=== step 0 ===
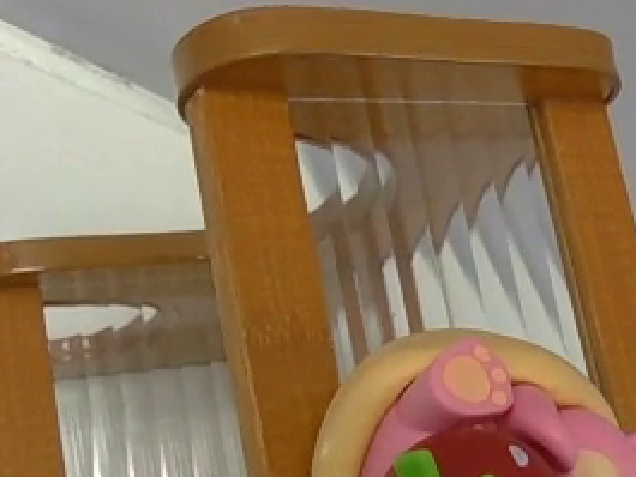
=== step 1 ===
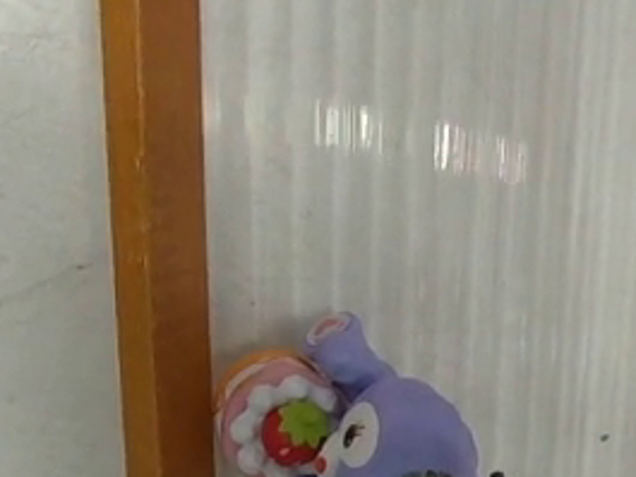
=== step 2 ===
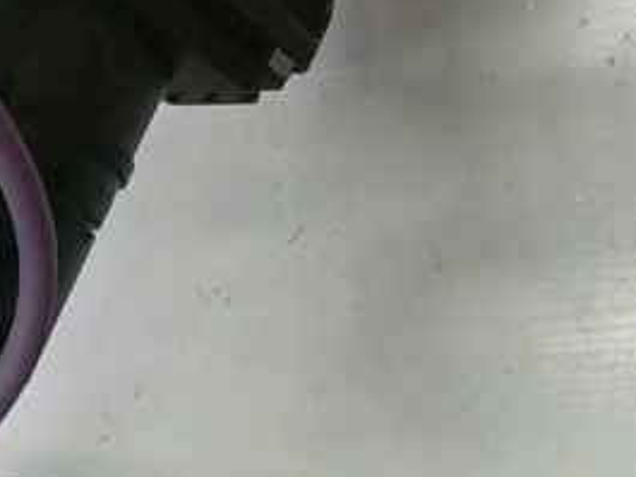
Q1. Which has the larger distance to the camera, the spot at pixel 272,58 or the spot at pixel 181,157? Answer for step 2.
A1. The spot at pixel 181,157.

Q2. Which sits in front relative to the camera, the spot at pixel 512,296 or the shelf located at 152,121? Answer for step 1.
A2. The shelf located at 152,121.

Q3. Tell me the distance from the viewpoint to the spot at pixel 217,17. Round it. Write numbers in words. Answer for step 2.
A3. Twenty-nine centimetres.

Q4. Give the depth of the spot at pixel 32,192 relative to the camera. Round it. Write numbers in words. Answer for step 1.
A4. Twenty centimetres.

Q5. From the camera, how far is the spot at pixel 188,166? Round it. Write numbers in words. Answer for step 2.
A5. Forty-eight centimetres.

